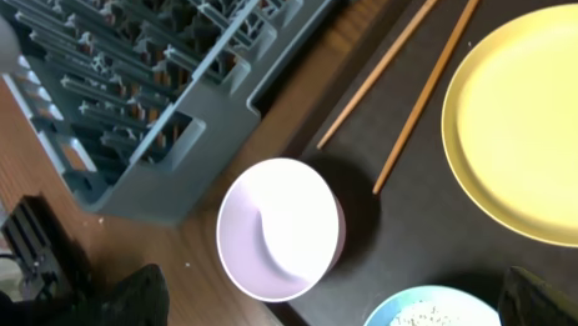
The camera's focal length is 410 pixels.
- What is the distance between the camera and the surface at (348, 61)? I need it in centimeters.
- 39.4 cm or so.
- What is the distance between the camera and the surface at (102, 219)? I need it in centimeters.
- 52.5 cm or so.
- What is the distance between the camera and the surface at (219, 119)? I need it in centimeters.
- 40.0 cm or so.
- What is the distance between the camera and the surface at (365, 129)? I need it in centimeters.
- 37.3 cm or so.
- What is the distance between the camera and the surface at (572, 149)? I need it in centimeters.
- 28.4 cm or so.
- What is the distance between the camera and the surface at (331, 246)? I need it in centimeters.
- 31.7 cm or so.
